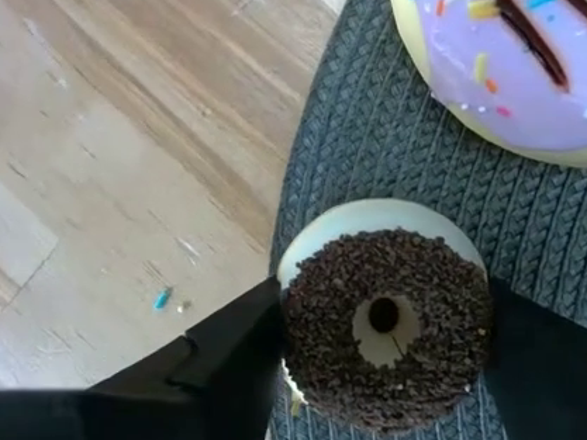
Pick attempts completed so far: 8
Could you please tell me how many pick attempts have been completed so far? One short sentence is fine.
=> So far, 8 pick attempts have been completed.
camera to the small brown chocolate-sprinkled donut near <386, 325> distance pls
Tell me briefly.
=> 9.1 cm or so.
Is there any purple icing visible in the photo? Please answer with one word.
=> Yes
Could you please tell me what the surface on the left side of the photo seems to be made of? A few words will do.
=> Light brown wood
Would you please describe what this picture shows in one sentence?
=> A black gripper is positioned around a donut covered in dark brown sprinkles on a dark grey woven mat, with part of a purple-iced donut at the top right and a wooden surface to the left.
